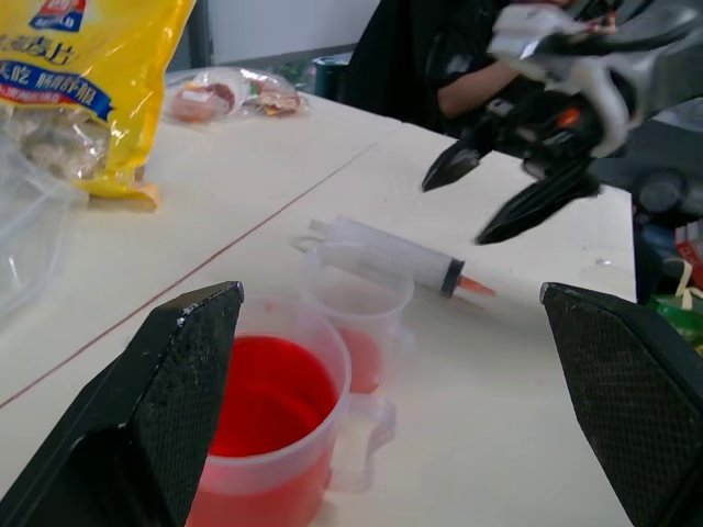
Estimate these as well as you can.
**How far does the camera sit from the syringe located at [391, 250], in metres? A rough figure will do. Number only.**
0.44

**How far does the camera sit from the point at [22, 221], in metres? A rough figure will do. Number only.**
0.35

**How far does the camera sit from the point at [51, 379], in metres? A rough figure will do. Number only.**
0.28

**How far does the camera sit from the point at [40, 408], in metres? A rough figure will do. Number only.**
0.27

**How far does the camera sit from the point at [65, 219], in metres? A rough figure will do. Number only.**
0.40

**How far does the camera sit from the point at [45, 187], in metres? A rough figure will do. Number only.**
0.37

